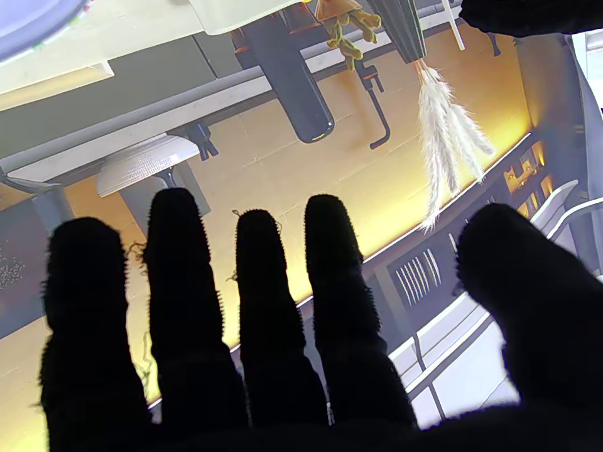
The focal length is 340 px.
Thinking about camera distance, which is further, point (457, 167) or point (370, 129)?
point (457, 167)

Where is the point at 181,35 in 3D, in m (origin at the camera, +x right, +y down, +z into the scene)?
(-0.177, -0.281, 0.493)

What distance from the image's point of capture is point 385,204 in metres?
0.69

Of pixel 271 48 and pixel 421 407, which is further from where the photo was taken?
pixel 421 407

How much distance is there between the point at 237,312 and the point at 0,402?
32.0 cm

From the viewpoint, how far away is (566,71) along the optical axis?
987 millimetres

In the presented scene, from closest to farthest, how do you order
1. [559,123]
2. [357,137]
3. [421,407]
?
[357,137] < [421,407] < [559,123]

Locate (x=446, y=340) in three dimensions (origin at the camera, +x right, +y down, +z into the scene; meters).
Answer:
(0.318, 0.253, 0.776)

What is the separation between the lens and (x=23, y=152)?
1.341 feet

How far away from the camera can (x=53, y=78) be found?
425mm

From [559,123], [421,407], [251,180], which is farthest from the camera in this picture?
[559,123]

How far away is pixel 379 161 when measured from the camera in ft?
2.23

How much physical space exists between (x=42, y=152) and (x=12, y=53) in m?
0.32

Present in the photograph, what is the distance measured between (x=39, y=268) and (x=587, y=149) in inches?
54.44

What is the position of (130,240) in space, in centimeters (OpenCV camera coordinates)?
(-24.2, 2.1, 47.3)

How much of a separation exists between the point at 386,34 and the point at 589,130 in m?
0.76

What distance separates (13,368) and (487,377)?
3.070 ft

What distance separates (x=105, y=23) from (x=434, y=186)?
0.65 meters

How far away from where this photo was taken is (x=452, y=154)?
789 millimetres

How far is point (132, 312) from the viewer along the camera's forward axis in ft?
1.59

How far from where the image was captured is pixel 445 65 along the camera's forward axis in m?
0.81

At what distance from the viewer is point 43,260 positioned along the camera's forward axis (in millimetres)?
421

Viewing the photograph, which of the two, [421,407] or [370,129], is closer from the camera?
[370,129]
